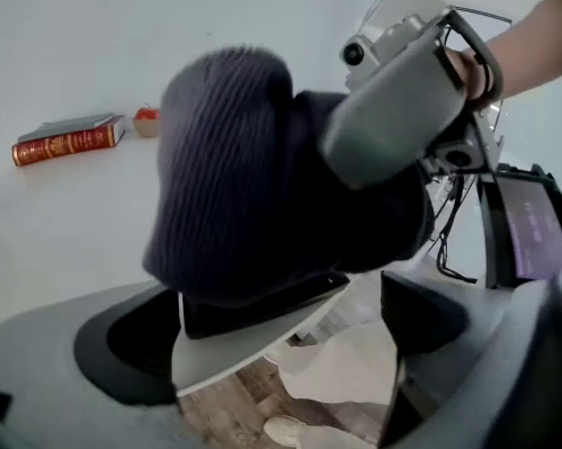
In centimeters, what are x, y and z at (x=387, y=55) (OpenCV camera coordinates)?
(8.5, -12.7, 7.9)

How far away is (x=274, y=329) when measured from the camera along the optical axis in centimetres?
11.4

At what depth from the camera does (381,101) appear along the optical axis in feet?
0.136

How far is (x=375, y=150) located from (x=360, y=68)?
12.4 cm

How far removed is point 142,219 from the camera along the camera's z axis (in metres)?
0.146

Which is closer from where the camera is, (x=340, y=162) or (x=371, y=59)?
(x=340, y=162)

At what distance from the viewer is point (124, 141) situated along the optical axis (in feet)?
0.965

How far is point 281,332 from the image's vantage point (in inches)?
4.44

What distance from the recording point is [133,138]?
1.027 feet

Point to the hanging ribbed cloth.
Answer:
[243,171]

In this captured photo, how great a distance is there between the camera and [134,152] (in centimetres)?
25.9

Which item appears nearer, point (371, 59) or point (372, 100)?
point (372, 100)

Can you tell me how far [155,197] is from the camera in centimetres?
17.7

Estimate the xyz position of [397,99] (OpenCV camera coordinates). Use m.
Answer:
(0.041, -0.041, 0.042)

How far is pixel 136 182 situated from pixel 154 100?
401 millimetres

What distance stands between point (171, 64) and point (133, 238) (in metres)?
0.551

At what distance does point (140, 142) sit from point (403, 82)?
1.576 feet

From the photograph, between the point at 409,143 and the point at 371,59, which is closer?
the point at 409,143
